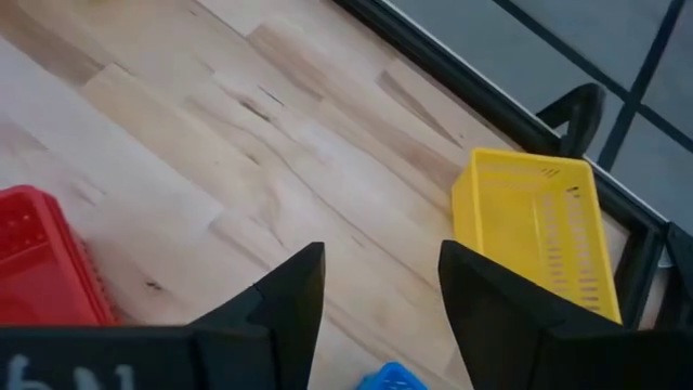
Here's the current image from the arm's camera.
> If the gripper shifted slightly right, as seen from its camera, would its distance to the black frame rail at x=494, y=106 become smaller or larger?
Smaller
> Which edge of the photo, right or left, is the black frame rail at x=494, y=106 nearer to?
Right
